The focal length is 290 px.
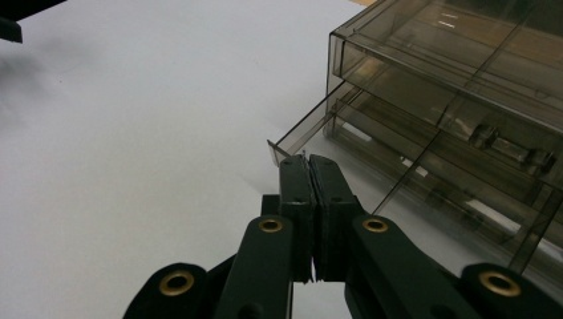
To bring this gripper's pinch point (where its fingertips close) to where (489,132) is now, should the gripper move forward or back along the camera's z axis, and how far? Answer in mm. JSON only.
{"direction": "forward", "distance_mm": 32}

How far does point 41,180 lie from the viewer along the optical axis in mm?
265

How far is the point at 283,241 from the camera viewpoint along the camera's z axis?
65 millimetres

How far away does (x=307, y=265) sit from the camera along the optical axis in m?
0.080

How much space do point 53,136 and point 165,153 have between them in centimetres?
13.0

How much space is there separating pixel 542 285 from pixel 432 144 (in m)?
0.113

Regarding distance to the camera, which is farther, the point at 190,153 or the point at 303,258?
the point at 190,153

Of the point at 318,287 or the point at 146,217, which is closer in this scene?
the point at 318,287

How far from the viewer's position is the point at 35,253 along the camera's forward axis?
0.224m

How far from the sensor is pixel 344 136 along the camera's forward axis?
0.814 ft

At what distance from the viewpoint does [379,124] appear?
0.673 ft

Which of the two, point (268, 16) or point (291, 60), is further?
point (268, 16)

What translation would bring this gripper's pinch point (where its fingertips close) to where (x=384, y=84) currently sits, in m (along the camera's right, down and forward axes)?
(0.056, -0.053, 0.068)

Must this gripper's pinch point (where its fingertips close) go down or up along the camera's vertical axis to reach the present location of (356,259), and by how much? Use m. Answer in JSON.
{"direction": "down", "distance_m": 0.017}

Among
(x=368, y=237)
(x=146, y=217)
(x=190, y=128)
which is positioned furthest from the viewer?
(x=190, y=128)

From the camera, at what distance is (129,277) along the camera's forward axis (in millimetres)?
208

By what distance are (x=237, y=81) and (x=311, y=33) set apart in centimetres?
12.2

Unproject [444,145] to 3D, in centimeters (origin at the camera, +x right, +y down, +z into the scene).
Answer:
(10.2, -0.9, 18.0)

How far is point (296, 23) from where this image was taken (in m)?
0.382

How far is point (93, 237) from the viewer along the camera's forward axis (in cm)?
22.8

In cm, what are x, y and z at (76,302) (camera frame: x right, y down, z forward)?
(-14.4, 10.0, 20.1)

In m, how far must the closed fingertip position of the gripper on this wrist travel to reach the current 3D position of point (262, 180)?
0.137

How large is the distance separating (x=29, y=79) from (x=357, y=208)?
451 millimetres

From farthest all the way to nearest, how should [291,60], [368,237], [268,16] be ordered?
[268,16]
[291,60]
[368,237]

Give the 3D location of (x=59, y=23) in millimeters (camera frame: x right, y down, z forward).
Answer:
(-337, -206, 435)

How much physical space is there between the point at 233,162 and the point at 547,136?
0.686 feet

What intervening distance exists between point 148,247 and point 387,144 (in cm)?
19.5
